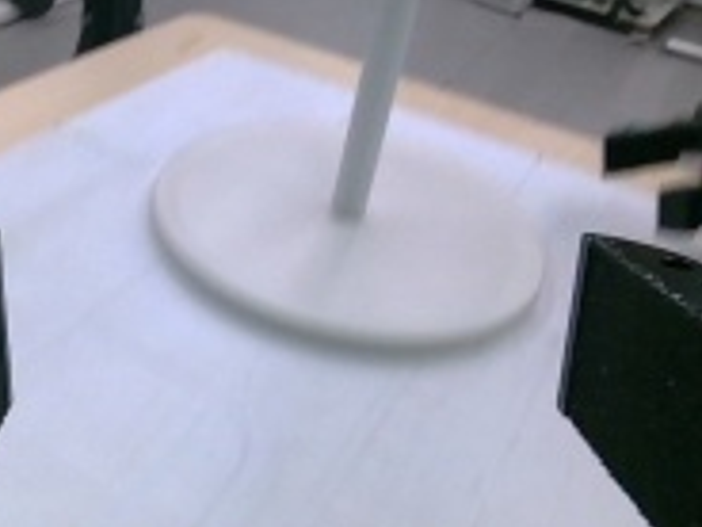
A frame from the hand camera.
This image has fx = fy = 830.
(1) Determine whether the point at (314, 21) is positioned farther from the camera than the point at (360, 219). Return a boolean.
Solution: true
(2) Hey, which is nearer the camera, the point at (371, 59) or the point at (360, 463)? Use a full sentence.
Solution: Of the point at (360, 463) and the point at (371, 59), the one nearer the lens is the point at (360, 463).
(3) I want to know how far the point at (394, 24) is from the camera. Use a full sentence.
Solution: The estimated depth of the point at (394, 24) from the camera is 39.1 centimetres.
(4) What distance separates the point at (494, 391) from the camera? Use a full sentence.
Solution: The camera's distance to the point at (494, 391) comes out to 37.7 centimetres.
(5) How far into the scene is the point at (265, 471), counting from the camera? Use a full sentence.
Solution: The point at (265, 471) is at a depth of 30.9 centimetres.
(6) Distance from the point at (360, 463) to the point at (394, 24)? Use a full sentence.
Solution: A straight line from the point at (394, 24) to the point at (360, 463) would be 19.9 centimetres long.
